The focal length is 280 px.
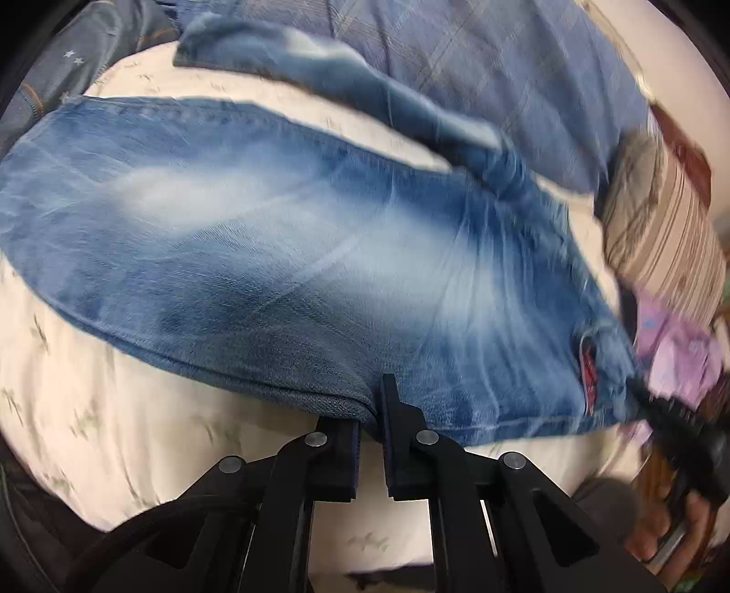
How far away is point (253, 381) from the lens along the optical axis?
0.367 ft

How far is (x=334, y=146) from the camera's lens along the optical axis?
0.191 metres

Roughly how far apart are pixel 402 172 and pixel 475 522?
0.222m

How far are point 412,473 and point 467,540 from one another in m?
0.029

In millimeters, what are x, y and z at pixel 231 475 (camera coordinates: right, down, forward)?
(-36, 44, 59)

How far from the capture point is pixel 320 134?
18.9 cm

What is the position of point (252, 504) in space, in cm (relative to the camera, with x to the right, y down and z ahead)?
(-3.0, 5.1, 5.6)

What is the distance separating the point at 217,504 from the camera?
0.050 m

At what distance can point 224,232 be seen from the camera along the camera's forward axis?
128 millimetres

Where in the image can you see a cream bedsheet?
[114, 424]

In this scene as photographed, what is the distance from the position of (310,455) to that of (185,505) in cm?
3.8

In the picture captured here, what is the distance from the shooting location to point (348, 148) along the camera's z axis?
19.5cm

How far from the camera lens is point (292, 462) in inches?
2.52

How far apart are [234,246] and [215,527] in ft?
0.398

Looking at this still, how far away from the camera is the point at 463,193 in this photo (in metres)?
0.216
